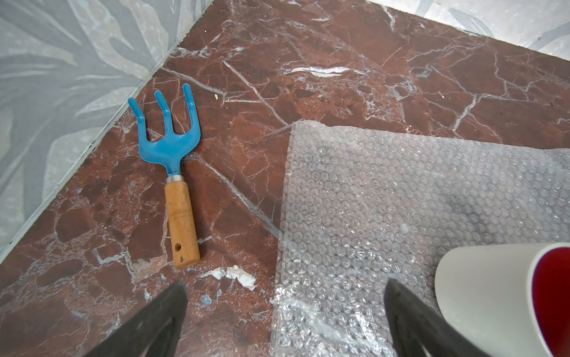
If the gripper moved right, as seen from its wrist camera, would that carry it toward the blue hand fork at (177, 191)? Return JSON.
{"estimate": "no"}
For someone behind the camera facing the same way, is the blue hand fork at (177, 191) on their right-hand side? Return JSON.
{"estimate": "no"}
